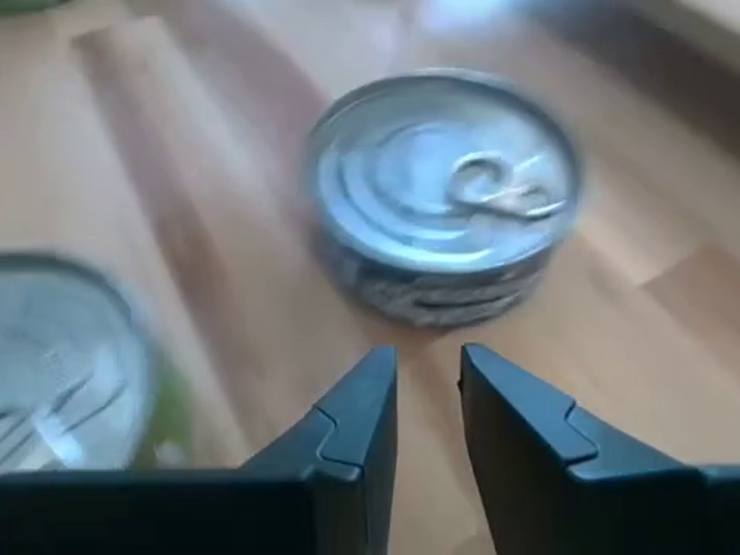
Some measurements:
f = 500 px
The width of the silver tin at pixel (444, 167) is 8.1cm.
The image puts the silver tin at pixel (444, 167) at a depth of 15.3cm.
By my estimate, the green-labelled tuna tin at pixel (33, 386) is 11.2cm from the camera.
